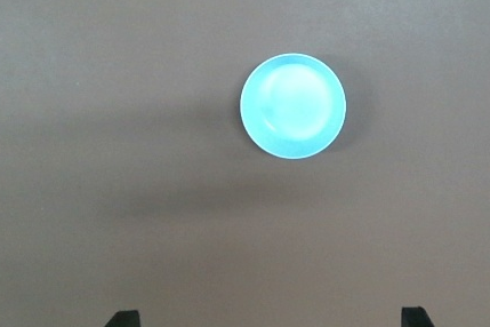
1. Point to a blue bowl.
(295, 105)
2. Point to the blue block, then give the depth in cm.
not found
